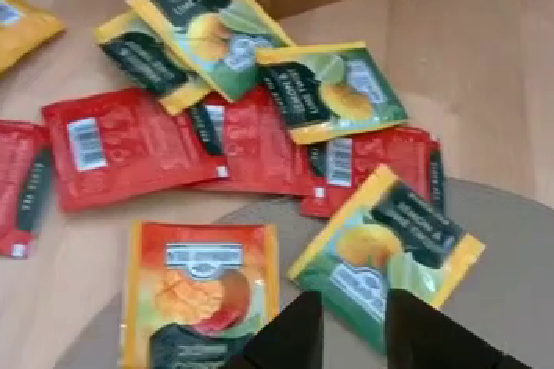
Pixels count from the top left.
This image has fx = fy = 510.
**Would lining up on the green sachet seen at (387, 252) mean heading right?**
Yes.

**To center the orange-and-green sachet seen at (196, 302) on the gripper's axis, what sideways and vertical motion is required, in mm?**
59 millimeters left, 48 millimeters down.

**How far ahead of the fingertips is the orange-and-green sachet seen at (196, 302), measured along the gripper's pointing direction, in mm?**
About 96 millimeters.

